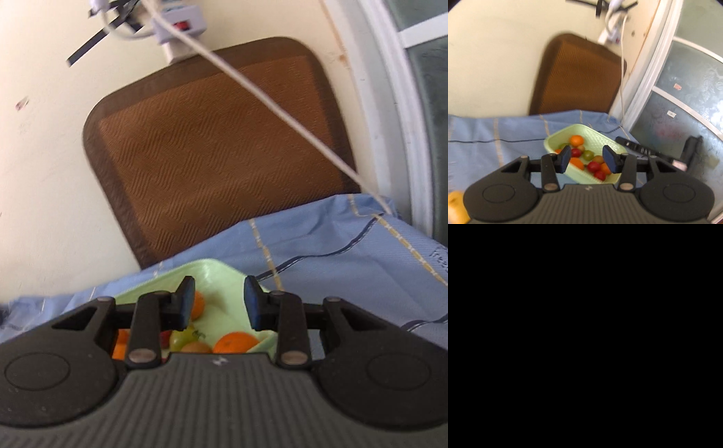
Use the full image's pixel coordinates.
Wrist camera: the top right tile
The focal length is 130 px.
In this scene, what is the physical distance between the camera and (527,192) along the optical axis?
52 mm

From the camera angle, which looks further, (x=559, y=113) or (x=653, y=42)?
(x=653, y=42)

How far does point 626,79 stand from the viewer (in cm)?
60.1

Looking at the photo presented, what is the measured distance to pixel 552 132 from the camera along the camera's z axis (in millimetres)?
378

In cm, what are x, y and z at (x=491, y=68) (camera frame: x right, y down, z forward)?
(-26.5, -13.7, 25.3)

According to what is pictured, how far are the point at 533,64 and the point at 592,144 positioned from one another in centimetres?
29.4

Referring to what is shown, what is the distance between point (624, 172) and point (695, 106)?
520 mm

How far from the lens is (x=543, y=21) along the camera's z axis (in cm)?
26.5

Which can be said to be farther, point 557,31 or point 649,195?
point 557,31

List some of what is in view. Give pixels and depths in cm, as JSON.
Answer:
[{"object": "blue cloth", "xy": [491, 129], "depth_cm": 27.2}]

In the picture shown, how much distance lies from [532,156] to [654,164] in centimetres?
26.6

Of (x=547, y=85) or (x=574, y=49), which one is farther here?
(x=547, y=85)

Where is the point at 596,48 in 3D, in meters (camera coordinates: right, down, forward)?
(0.025, -0.235, 0.380)

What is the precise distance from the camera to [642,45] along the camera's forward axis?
53.5cm

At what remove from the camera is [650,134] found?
554mm

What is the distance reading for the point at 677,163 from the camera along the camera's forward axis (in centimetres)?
18.1

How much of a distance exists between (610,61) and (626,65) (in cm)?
11.3

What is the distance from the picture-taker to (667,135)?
1.606 feet
